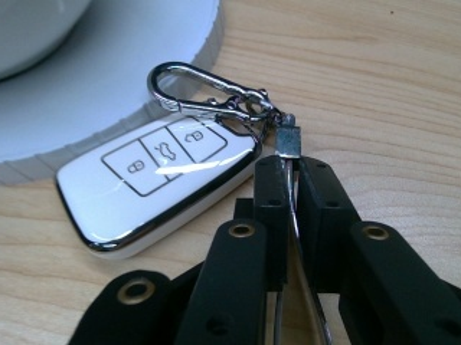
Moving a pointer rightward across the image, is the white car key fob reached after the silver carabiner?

no

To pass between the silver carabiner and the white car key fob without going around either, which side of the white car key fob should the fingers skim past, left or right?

right

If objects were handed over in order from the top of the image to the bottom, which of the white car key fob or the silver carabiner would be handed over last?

the white car key fob

